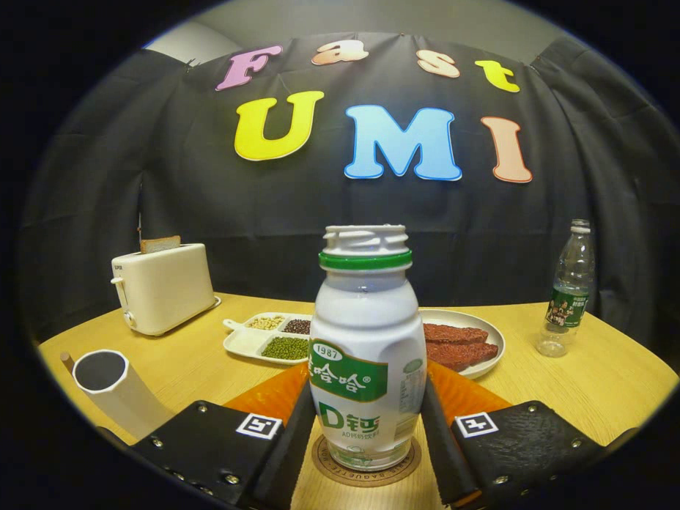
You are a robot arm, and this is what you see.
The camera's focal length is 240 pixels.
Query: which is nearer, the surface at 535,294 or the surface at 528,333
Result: the surface at 528,333
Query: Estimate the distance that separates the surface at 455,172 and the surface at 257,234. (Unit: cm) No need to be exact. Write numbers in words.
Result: sixty-one centimetres
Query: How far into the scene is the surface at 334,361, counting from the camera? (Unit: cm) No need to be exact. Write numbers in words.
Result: eight centimetres
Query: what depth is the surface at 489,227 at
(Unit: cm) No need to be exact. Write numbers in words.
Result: sixty centimetres
